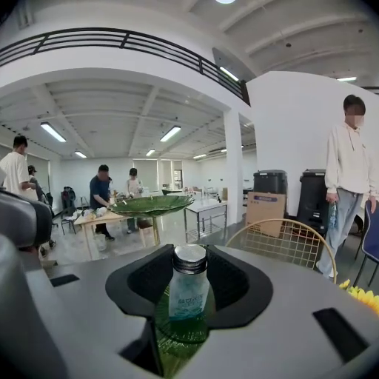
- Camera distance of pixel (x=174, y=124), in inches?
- 113.2 in
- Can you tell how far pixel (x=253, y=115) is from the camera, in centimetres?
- 229.6 cm
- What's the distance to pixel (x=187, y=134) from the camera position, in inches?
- 149.1 in
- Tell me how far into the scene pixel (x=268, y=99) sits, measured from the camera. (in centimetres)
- 187.7 cm
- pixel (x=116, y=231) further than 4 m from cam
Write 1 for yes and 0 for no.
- 0
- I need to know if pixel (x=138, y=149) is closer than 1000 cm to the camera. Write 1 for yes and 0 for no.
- 1
